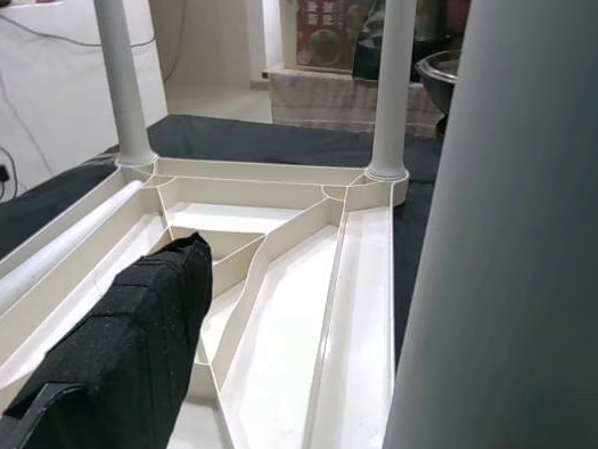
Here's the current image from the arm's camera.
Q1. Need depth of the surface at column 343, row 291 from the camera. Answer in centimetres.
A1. From where the picture was taken, the surface at column 343, row 291 is about 36.2 cm away.

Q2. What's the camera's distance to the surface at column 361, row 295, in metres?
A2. From where the picture was taken, the surface at column 361, row 295 is about 0.355 m away.

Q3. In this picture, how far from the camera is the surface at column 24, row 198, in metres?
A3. The range from the camera to the surface at column 24, row 198 is 0.565 m.

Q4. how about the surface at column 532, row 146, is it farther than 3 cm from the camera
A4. Yes

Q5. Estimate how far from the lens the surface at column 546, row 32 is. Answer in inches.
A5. In camera coordinates, the surface at column 546, row 32 has a depth of 2.4 in.

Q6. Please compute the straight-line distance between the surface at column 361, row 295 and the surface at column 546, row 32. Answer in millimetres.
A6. The distance from the surface at column 361, row 295 to the surface at column 546, row 32 is 307 mm.

